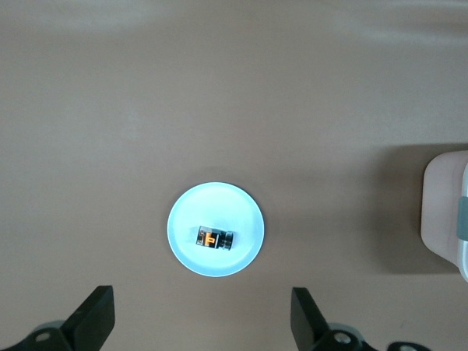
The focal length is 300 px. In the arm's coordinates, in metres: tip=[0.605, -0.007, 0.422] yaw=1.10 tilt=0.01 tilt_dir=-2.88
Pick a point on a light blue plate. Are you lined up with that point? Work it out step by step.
Light blue plate: at (223, 206)
Spot straight below the gripper: (217, 204)
Offset right in the picture: about 0.010 m
Offset up in the picture: about -0.004 m
Picture right, in the arm's axes = (cos(yaw), sin(yaw)) = (cos(1.10), sin(1.10)) = (0.454, 0.891)
Picture up, in the arm's axes = (-sin(yaw), cos(yaw)) = (-0.891, 0.454)
Move = offset right * picture right + offset up * picture up = 0.010 * (0.454, 0.891) + (-0.004) * (-0.891, 0.454) = (0.008, 0.007) m
New position = tip + move = (0.605, -0.007) + (0.008, 0.007) = (0.613, 0.000) m
Length of the move = sqrt(0.008^2 + 0.007^2) = 0.011 m
Lined up (within 0.02 m)? 0.011 < 0.02, so yes
